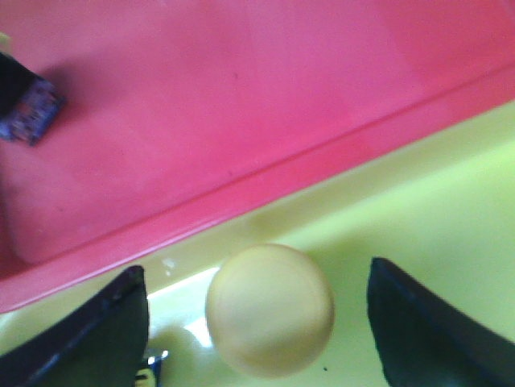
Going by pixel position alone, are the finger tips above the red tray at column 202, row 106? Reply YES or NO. NO.
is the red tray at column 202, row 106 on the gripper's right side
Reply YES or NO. NO
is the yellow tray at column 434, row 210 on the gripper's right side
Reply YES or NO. YES
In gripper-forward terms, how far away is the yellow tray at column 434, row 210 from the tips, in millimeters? Around 80 millimeters to go.
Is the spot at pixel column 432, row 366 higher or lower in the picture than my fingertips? The spot at pixel column 432, row 366 is lower in the picture.
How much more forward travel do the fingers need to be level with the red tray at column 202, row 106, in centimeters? It's 12.1 centimeters.
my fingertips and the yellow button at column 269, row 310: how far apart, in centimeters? 0.5 centimeters away.
